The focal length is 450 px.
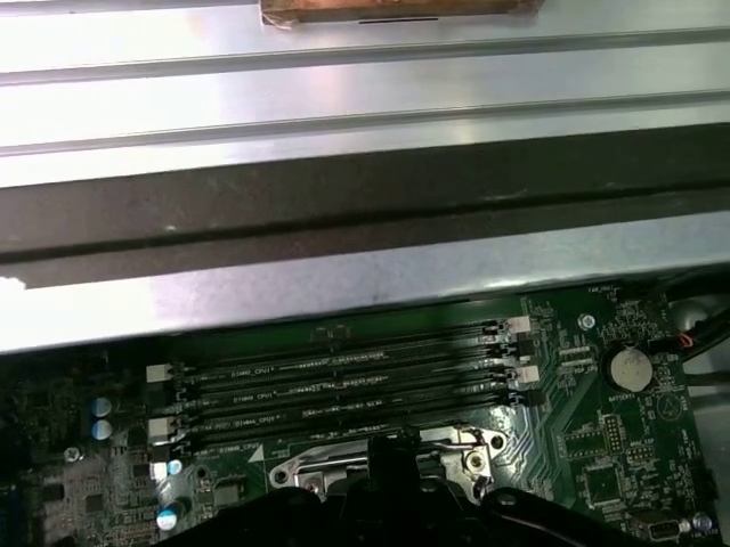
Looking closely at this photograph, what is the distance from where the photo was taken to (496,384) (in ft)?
0.653

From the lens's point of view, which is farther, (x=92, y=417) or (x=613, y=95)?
(x=613, y=95)

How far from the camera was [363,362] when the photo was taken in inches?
7.81

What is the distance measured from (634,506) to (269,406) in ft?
0.554

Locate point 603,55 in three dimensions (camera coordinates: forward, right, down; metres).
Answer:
(0.257, 0.138, -0.129)

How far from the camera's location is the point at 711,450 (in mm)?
222

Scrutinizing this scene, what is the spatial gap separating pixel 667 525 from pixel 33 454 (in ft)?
0.871

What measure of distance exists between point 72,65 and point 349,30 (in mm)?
144

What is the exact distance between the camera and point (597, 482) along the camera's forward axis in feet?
0.659

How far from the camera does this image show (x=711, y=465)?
0.220m

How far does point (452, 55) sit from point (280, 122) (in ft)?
0.339

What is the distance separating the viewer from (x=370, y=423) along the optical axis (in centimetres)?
19.5

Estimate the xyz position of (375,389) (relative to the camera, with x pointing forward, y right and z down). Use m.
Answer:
(0.197, 0.005, 0.048)

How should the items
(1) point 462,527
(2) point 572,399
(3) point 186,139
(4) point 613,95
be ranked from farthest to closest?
(4) point 613,95 > (3) point 186,139 > (2) point 572,399 > (1) point 462,527

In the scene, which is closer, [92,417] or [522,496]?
[522,496]

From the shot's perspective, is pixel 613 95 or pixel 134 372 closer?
pixel 134 372

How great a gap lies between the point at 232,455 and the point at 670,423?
0.199 metres

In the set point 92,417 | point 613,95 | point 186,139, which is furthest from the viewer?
point 613,95

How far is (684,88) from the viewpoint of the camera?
257 mm

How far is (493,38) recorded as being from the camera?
25.3 centimetres

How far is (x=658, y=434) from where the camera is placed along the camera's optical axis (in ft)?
0.678

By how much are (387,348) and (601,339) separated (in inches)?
4.03

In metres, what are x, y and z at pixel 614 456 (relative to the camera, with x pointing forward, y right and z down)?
(0.203, 0.114, 0.080)
